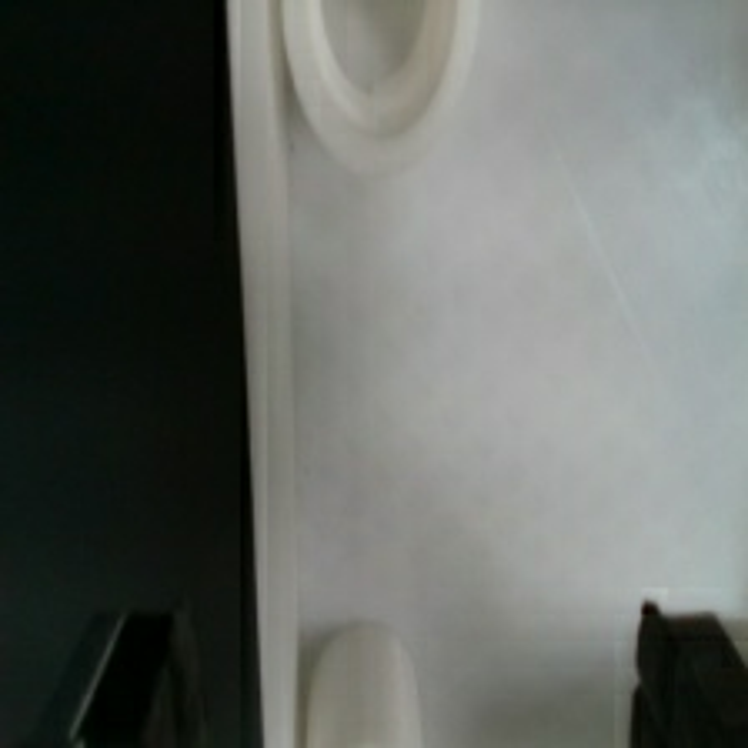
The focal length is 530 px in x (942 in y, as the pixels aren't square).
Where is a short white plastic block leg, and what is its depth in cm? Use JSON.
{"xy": [365, 696], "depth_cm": 14.4}
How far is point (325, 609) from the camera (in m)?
0.15
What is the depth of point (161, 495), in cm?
14.3
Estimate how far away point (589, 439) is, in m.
0.14
